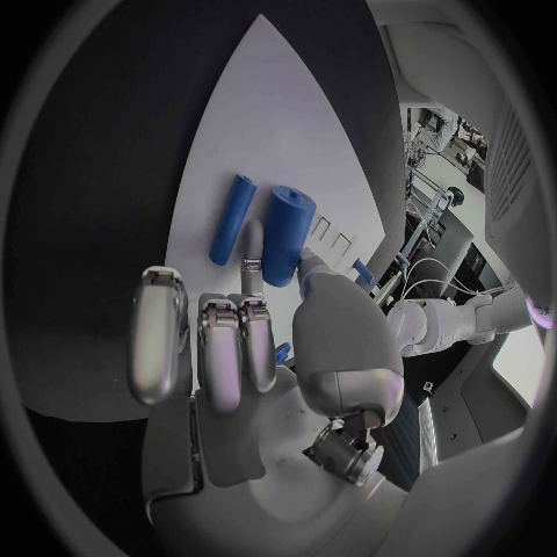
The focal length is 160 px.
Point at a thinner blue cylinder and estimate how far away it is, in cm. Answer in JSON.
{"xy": [232, 216], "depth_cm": 9.1}
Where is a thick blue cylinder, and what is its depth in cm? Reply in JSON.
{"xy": [287, 232], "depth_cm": 10.2}
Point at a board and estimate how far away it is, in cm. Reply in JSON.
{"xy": [250, 116], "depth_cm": 7.2}
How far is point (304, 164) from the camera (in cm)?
11.0
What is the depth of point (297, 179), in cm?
11.5
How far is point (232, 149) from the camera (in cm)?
7.9
